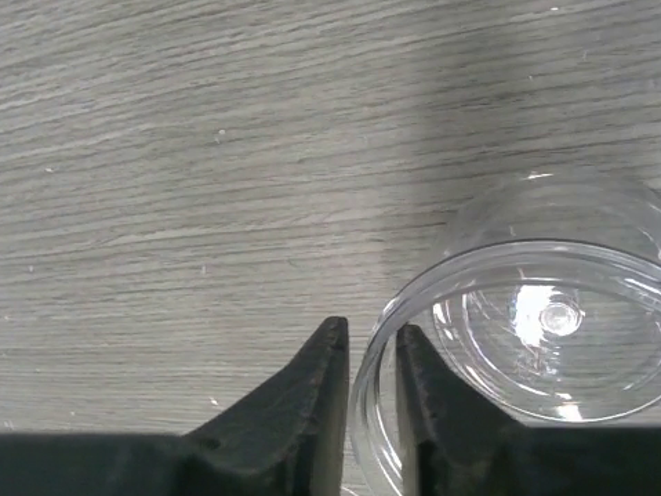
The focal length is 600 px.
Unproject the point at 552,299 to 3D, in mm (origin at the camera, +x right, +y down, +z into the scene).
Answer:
(63, 14, 163)

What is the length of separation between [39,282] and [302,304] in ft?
0.373

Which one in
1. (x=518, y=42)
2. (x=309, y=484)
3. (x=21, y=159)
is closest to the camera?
(x=309, y=484)

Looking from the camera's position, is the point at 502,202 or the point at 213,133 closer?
the point at 502,202

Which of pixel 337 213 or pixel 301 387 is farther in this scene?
pixel 337 213

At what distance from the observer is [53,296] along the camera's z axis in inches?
9.56

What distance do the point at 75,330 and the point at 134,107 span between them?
10.1 cm

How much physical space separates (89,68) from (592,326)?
0.172 m

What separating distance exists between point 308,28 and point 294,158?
0.037 metres

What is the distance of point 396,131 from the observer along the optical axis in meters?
0.164

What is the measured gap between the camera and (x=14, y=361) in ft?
0.878

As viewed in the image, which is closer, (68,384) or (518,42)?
(518,42)

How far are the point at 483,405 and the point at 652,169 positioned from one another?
8.9 centimetres

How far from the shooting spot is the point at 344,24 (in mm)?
159

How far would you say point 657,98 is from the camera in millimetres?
136

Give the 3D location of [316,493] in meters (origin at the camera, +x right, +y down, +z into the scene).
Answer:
(-0.002, 0.033, 0.078)

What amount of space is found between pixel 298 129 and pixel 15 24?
4.01 inches

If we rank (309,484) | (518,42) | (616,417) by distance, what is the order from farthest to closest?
(616,417), (518,42), (309,484)

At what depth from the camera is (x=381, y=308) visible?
186 mm

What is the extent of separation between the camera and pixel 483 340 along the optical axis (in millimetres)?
174

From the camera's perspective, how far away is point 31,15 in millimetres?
197

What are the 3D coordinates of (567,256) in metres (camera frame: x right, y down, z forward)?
(0.062, 0.002, 0.152)

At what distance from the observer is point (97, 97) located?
7.82 inches
